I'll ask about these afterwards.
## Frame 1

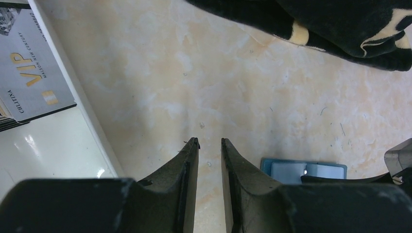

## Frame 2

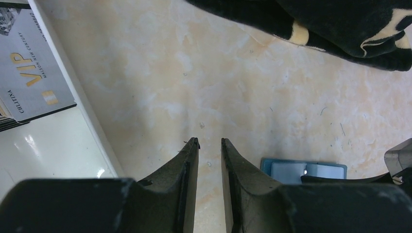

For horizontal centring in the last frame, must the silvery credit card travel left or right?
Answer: right
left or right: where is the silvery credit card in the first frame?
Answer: left
